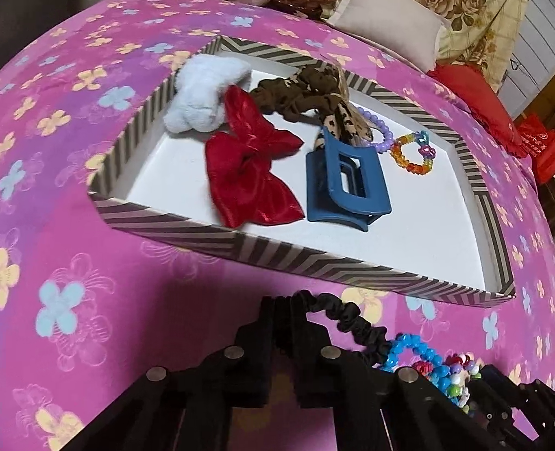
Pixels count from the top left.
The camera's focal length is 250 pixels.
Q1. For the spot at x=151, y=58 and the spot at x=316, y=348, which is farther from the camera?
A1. spot at x=151, y=58

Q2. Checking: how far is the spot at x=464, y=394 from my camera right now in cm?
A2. 12

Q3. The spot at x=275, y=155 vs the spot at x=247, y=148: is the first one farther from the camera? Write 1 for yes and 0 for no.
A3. 1

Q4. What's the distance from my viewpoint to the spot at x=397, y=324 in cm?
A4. 15

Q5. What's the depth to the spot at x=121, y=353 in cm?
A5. 10

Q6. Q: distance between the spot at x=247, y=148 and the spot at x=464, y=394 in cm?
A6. 23

